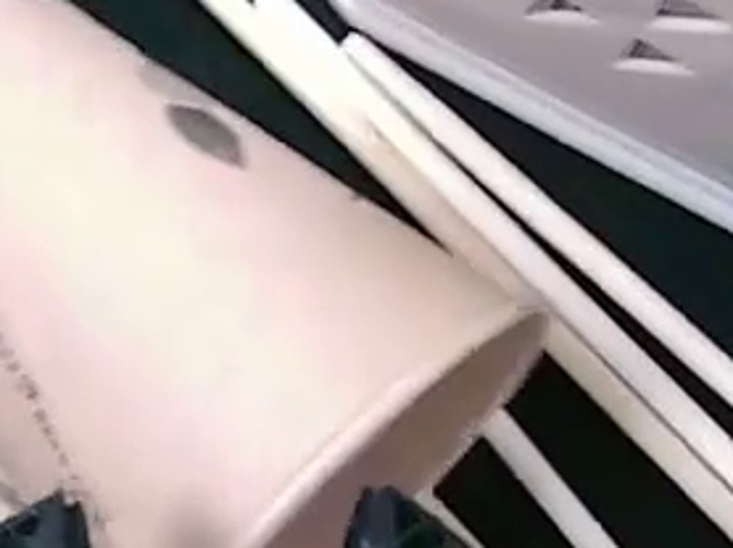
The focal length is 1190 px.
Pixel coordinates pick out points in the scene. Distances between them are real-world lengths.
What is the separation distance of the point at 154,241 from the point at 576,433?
0.096 metres

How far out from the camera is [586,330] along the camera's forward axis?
0.219 meters

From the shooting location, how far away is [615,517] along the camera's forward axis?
21.4 cm

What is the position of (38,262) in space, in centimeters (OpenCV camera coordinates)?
(-4.3, -0.2, 15.5)

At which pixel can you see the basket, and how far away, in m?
[710,1], 0.173 m

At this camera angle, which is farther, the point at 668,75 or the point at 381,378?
the point at 668,75

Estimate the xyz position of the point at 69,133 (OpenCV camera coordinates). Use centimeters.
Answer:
(-4.0, -1.9, 16.1)

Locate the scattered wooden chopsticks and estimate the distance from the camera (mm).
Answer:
[639, 417], 217 mm

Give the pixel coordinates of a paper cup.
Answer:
[127, 343]

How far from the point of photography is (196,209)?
0.504 ft

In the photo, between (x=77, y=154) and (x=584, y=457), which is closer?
(x=77, y=154)

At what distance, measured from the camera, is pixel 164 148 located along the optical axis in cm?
16.0

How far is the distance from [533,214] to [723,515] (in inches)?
2.38

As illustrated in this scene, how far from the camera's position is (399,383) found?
139 millimetres

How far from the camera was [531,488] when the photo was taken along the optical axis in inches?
8.38

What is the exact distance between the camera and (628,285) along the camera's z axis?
22.0 centimetres

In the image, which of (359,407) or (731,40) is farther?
(731,40)

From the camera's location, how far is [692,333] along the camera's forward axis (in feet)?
0.722

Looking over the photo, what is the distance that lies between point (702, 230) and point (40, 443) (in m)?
0.127

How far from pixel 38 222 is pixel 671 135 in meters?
0.112
